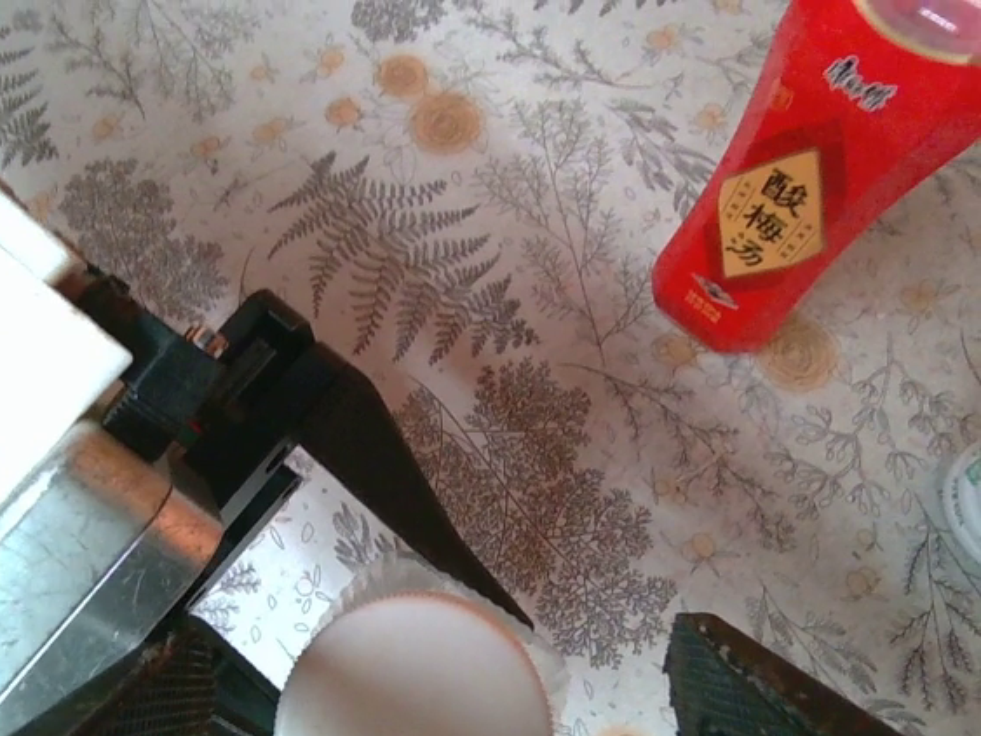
jaw tip to the white cap near (410, 717) distance = 1.0 centimetres
